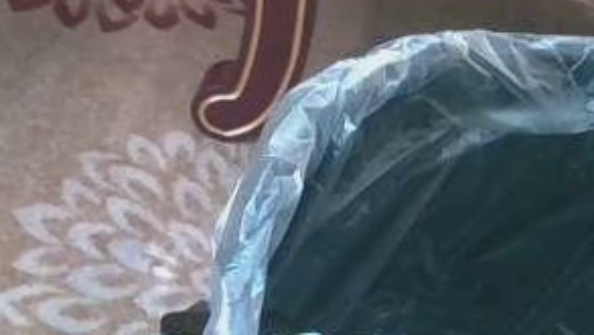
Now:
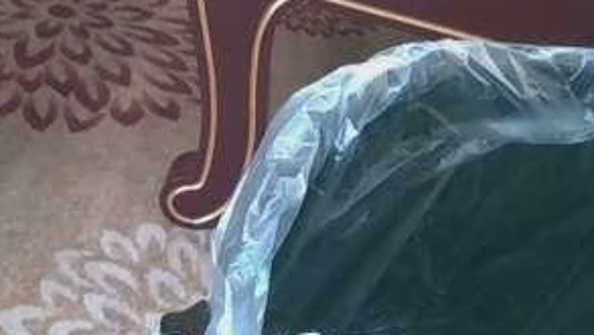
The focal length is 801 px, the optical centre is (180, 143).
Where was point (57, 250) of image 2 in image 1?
[82, 151]
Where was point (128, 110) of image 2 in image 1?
[163, 14]
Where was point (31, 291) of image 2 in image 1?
[52, 190]
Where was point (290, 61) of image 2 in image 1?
out of view
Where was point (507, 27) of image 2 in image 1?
out of view
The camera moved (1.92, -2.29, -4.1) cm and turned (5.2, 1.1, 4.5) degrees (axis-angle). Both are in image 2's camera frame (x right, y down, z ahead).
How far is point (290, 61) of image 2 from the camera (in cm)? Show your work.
Same point in image 1: out of view, so can't triangulate
Estimated depth ≈ 123.5 cm
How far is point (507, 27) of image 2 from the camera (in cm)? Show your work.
Same point in image 1: out of view, so can't triangulate
Estimated depth ≈ 69.3 cm
